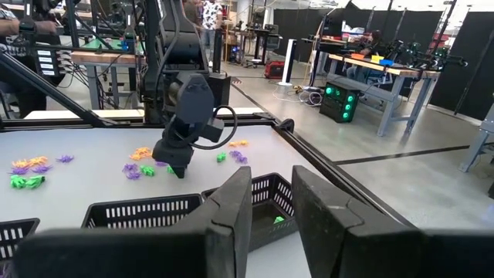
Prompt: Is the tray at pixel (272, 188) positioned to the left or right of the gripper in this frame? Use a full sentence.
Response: Compared with the jaws, the tray at pixel (272, 188) is off to the right.

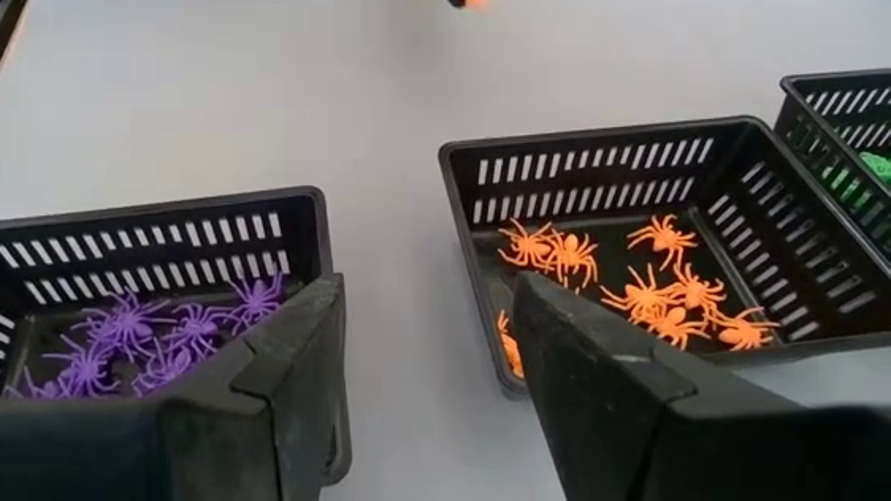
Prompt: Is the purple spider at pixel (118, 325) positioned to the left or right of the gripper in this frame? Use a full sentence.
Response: Compared with the jaws, the purple spider at pixel (118, 325) is off to the left.

